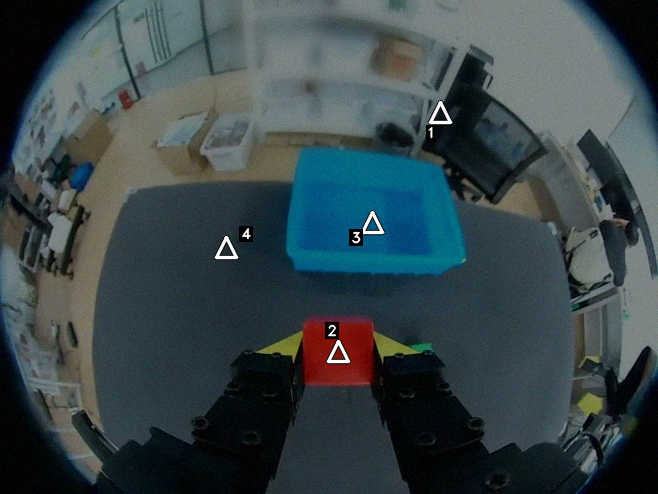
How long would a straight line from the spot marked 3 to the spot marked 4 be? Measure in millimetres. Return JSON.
{"answer_mm": 227}
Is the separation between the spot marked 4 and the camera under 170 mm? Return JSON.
{"answer": false}
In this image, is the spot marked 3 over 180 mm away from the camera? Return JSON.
{"answer": true}
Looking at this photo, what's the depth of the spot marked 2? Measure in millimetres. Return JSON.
{"answer_mm": 97}
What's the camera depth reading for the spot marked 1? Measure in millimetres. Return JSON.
{"answer_mm": 1074}
